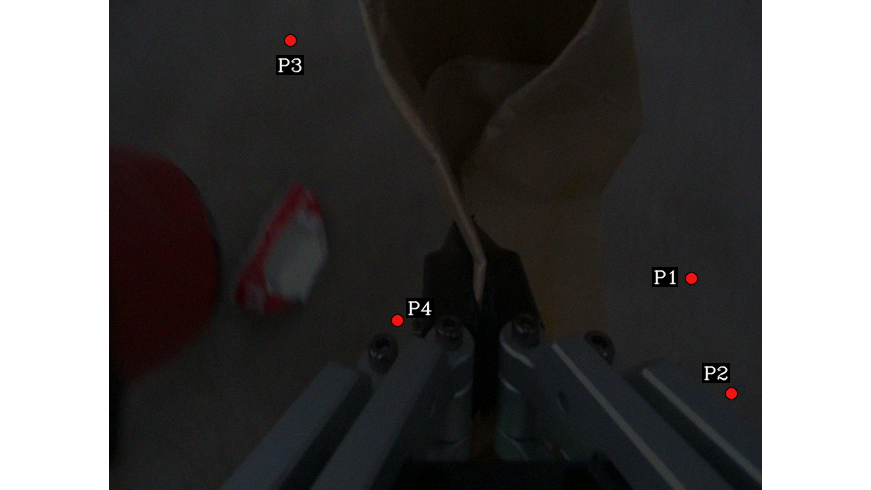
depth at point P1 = 476mm.
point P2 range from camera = 424mm.
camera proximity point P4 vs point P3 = Point P4.
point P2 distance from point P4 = 442mm.
